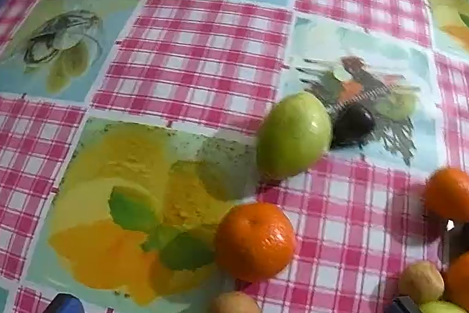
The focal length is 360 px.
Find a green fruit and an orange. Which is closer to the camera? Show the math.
Green fruit: pixel (293, 137), depth ≈ 18.3 cm
Orange: pixel (254, 240), depth ≈ 16.2 cm
Depths: 16.2 < 18.3
Closer to the camera: orange
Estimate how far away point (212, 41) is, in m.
0.252
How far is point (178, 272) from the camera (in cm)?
18.9
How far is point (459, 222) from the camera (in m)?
0.180
